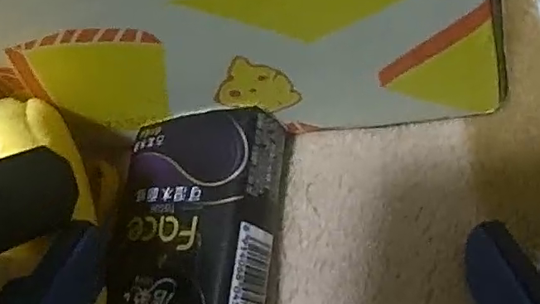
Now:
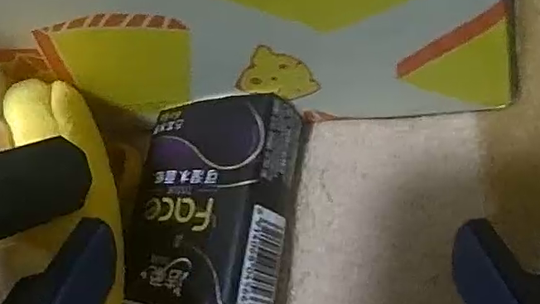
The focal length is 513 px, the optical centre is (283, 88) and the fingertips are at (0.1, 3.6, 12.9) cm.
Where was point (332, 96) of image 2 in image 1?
[314, 107]
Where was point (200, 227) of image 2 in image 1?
[184, 246]
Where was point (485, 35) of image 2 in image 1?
[470, 37]
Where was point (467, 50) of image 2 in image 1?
[452, 53]
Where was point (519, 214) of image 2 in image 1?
[514, 221]
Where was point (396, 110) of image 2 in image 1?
[381, 119]
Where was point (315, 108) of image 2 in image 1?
[297, 119]
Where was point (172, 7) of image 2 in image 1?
[144, 21]
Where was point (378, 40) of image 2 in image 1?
[359, 47]
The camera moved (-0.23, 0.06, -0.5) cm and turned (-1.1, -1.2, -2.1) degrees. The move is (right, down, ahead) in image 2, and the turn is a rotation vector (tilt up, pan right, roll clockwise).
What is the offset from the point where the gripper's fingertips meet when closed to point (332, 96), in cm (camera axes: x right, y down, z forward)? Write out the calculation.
Same point in image 1: (314, 107)
Lens distortion: small
Corrected for the turn = (314, 107) rotated by (1.1, 1.2, 2.1) degrees = (324, 98)
Disparity in x = 324 - 332 = -8 px, too small to triangulate
Estimated depth: about 14.5 cm
Right of the camera = (x - centre x) * depth / focal length = (332 - 283) * 14.5 / 513 = 1.4 cm
Down from the camera = (y - centre y) * depth / focal length = (96 - 88) * 14.5 / 513 = 0.2 cm
Offset = (right, down, depth) - fingertips = (1.4, 0.2, 14.5) - (0.1, 3.6, 12.9) = (1.3, -3.4, 1.6) cm
Between the fingers? no
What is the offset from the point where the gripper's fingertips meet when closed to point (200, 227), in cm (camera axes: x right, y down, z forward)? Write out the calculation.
Same point in image 1: (184, 246)
Lens distortion: too large to triangulate
Estimated depth: about 13.1 cm
Right of the camera: about -2.2 cm
Down from the camera: about 3.7 cm
Offset = (right, down, depth) - fingertips = (-2.2, 3.7, 13.1) - (0.1, 3.6, 12.9) = (-2.3, 0.1, 0.2) cm
Between the fingers? maybe
